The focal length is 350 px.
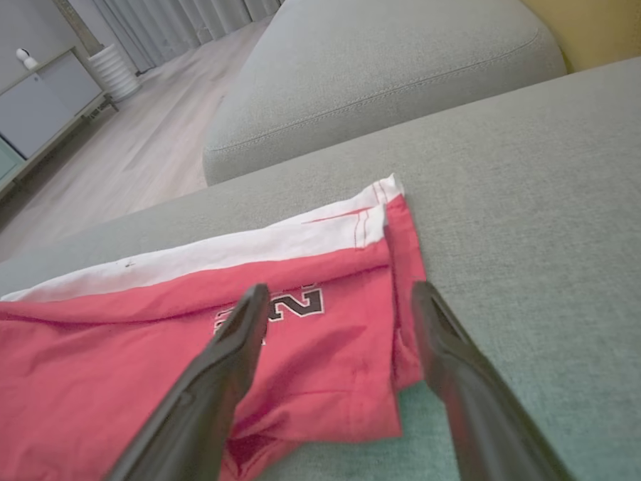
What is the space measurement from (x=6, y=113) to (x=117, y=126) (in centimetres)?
62.5

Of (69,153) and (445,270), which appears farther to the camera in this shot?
(69,153)

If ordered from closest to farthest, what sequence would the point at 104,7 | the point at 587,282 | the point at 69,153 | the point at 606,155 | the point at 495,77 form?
the point at 587,282, the point at 606,155, the point at 495,77, the point at 69,153, the point at 104,7

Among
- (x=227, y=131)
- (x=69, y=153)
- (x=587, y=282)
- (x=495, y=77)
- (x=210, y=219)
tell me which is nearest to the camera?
(x=587, y=282)

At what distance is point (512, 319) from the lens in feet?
0.49

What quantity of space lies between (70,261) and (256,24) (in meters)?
3.42

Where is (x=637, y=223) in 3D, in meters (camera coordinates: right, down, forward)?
(0.153, -0.009, 0.159)

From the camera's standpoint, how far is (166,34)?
351.6 cm

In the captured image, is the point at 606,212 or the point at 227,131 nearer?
the point at 606,212

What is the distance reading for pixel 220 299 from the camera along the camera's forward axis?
19.7 centimetres

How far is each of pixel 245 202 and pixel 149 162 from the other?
163.1cm

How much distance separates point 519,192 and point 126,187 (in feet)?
5.68

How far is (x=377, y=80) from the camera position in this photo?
48.6 cm

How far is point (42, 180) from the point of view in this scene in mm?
2319

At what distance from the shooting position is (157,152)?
1.77m

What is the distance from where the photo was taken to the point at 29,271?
1.334 ft

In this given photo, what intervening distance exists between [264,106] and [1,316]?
43.6 centimetres

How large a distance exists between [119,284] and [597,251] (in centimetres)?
27.4

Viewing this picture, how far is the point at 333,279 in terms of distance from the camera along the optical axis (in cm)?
18.5

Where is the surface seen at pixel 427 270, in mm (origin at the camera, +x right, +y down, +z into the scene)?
(57, 16, 183)

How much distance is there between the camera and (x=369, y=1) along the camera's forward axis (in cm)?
71.3

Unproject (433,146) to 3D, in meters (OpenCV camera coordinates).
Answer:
(0.087, -0.072, 0.271)

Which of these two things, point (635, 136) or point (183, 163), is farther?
point (183, 163)
